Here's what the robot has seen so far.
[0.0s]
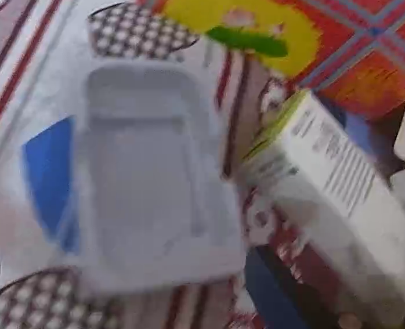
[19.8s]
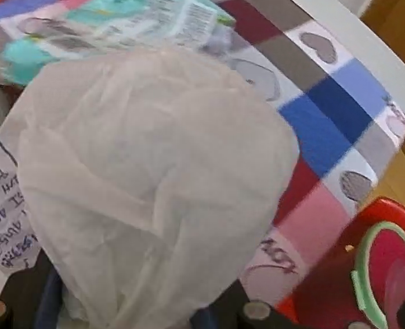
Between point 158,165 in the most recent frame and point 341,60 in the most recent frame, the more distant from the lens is point 341,60 in the most recent frame.
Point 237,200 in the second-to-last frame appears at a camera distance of 20.5 centimetres.
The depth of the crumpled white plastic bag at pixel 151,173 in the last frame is 8.6 centimetres.
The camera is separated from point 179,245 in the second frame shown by 8.2 centimetres.
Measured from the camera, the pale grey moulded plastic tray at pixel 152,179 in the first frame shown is 18.7 centimetres away.
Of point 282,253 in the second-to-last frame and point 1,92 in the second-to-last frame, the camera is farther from point 282,253 in the second-to-last frame.
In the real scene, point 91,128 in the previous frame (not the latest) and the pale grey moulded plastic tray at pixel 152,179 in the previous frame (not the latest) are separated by 4.3 centimetres, point to point.
